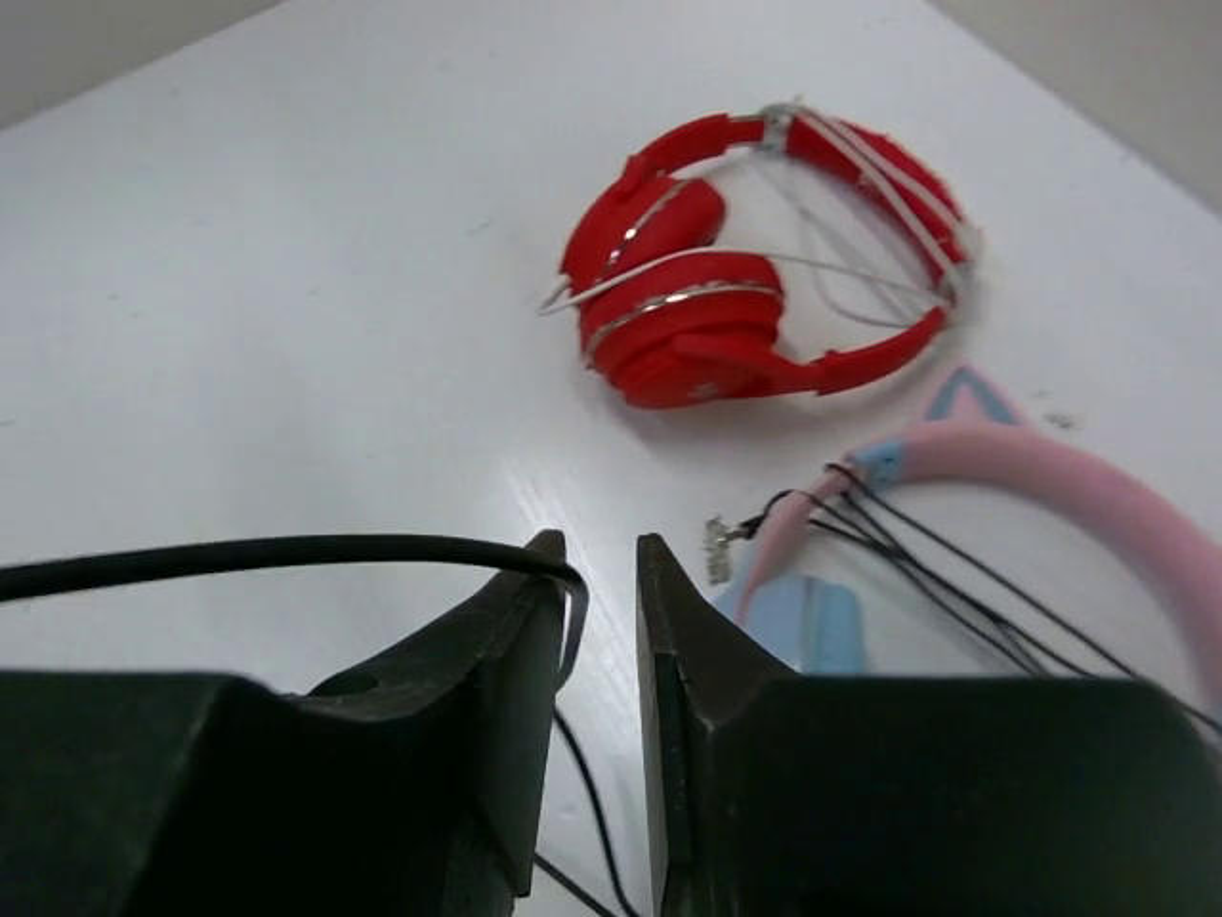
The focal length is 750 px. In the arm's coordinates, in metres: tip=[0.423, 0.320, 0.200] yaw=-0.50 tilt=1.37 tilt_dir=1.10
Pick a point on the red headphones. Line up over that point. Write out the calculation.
Red headphones: pixel (680, 314)
Going straight down, the gripper lands at: (669, 710)
Error right in the image ≈ 0.014 m
Error up in the image ≈ 0.140 m
Image right, in the arm's axes = (cos(yaw), sin(yaw)) = (cos(-0.50), sin(-0.50)) = (0.878, -0.479)
Image up, in the arm's axes = (-sin(yaw), cos(yaw)) = (0.479, 0.878)
Move = error right × image right + error up × image up = 0.014 × (0.878, -0.479) + 0.140 × (0.479, 0.878) = (0.079, 0.116) m
Target = tip + move = (0.423, 0.320) + (0.079, 0.116) = (0.502, 0.436) m
Distance to move = √(0.079² + 0.116²) = 0.140 m
Lined up already (within 0.02 m)? 0.140 ≥ 0.02, so no
